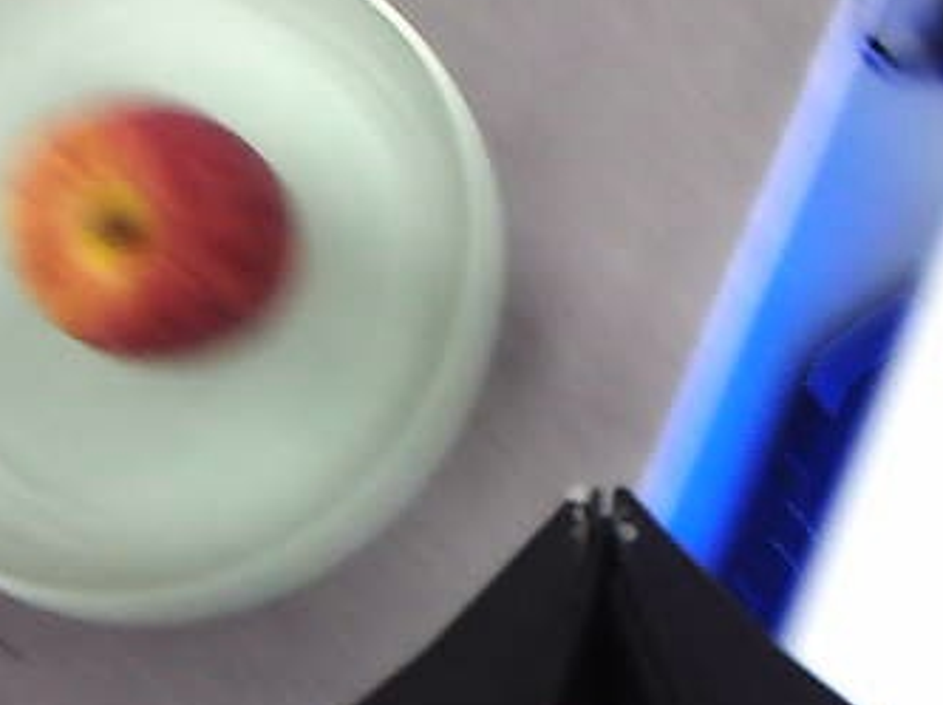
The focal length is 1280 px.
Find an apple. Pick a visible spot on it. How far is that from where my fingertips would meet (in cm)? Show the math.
Where the fingertips would meet: pixel (600, 533), depth ≈ 13.3 cm
Apple: pixel (148, 222), depth ≈ 33.1 cm
Ahead = object depth - fingertip depth = 33.1 - 13.3 = 19.8 cm
Right of the fingertips ≈ -11.6 cm
Down from the fingertips ≈ -4.0 cm
Total distance = √(ahead² + right² + down²) = √(19.8² + (-11.6)² + (-4.0)²) = 23.3 cm
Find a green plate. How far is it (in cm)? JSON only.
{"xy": [106, 485], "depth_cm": 37.7}
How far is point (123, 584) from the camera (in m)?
0.36
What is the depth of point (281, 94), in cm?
40.0
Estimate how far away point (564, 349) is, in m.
0.38
